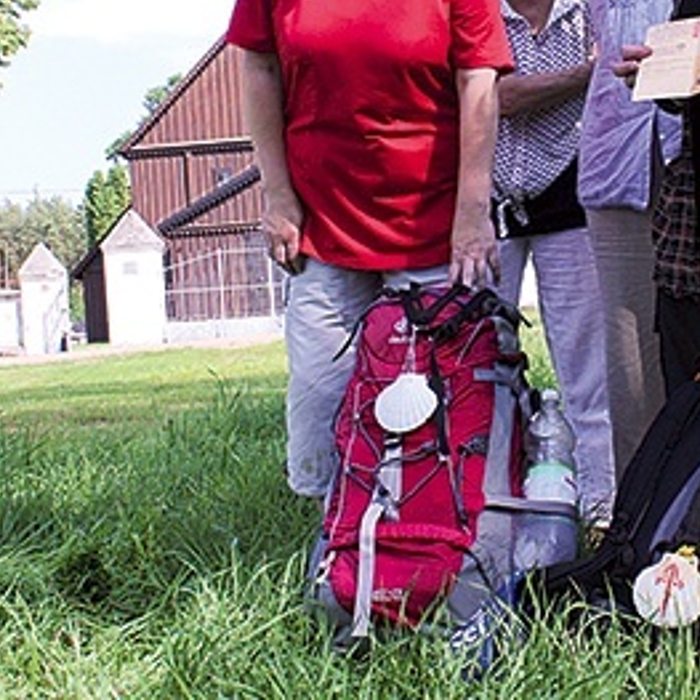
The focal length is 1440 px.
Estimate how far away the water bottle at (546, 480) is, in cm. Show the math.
Endpoints: (554, 390), (541, 568)
True size ≈ 38.0 cm
Apparent size = √((554 - 541)² + (568 - 390)²) = 178 px
Depth = focal length · true size / apparent size = 1440 · 38.0 / 178 = 307.4 cm
